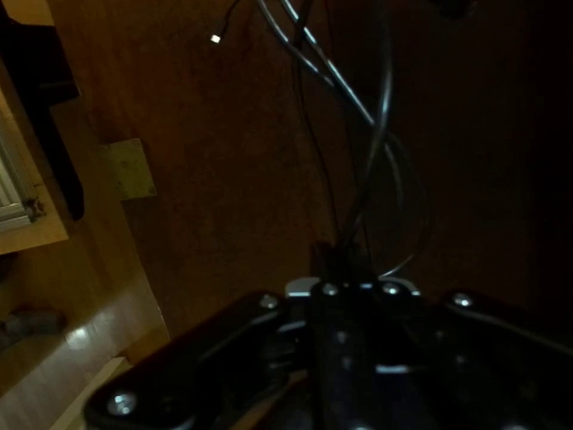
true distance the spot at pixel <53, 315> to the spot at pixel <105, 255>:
38.6 cm
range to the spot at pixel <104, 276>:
160.5 cm
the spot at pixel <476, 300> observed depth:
12.3 cm
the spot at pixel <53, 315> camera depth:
169.1 cm
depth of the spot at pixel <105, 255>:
156.8 cm
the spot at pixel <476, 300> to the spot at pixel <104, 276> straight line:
166.8 cm
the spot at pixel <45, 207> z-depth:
68.8 cm
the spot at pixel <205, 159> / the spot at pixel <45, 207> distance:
32.8 cm
